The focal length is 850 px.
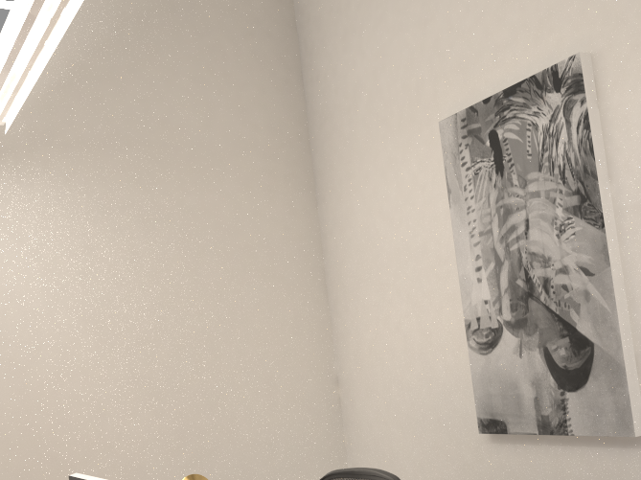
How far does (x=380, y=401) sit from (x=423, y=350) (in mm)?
421

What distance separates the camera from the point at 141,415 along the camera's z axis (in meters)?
3.58

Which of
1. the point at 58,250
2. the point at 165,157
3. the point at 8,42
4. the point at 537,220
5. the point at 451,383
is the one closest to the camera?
the point at 8,42

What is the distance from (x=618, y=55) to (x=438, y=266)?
1126mm

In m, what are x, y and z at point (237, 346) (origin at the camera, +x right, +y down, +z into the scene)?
(-0.38, 0.48, 3.85)

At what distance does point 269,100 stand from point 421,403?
5.43ft

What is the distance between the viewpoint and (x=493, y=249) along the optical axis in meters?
2.98

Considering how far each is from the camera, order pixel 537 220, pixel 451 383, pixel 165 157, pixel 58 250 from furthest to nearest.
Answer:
pixel 165 157 > pixel 58 250 > pixel 451 383 > pixel 537 220

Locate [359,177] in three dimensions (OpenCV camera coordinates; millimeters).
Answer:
(178, -279, 3838)

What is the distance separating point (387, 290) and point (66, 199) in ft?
4.59

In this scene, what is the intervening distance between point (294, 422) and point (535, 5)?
212 cm

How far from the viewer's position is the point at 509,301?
2920mm

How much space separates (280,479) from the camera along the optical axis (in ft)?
12.6

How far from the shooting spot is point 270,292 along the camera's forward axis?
3.98m

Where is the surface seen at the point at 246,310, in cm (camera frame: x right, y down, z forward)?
(-34, 33, 390)

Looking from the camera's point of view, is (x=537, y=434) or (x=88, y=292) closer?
(x=537, y=434)

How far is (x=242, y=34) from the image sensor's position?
416 centimetres

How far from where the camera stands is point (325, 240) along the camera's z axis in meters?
4.12

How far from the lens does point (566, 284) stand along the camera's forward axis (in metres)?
2.68

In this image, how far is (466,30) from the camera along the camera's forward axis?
3.16 meters

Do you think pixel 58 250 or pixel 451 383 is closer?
pixel 451 383

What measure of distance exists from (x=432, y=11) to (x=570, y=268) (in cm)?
124
